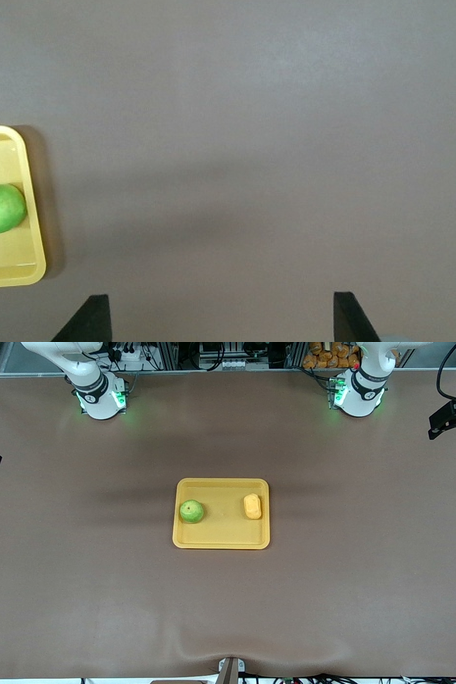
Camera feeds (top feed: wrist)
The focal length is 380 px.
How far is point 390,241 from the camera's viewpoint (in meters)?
0.61

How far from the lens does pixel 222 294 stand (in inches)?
25.70

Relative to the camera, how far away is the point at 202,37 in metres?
0.58

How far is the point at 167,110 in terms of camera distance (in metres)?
0.60

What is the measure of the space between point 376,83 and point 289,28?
159mm

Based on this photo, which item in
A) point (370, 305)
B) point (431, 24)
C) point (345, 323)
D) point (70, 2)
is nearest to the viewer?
point (345, 323)

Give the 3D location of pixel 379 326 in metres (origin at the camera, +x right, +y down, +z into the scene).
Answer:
(0.260, 0.268, 0.643)

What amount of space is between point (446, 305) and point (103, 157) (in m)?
0.63

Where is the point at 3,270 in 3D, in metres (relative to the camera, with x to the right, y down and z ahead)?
(-0.382, 0.169, 0.666)

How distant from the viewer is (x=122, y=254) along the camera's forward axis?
65.4cm

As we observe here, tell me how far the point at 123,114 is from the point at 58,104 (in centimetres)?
10.6

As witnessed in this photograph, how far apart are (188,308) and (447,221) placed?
18.01 inches

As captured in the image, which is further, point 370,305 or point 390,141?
point 370,305

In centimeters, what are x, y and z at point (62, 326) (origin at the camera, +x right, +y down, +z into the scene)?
(-29.1, 27.3, 68.6)

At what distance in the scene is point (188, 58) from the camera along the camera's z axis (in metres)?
0.59

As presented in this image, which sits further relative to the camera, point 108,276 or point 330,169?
point 108,276

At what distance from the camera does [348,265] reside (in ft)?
2.06

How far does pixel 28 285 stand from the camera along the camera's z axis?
26.64 inches

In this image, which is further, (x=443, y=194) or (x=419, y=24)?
(x=443, y=194)

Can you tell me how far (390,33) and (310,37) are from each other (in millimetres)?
121

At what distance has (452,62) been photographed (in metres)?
0.56

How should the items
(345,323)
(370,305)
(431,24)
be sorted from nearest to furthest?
(345,323) < (431,24) < (370,305)

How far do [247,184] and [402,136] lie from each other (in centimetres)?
25.7
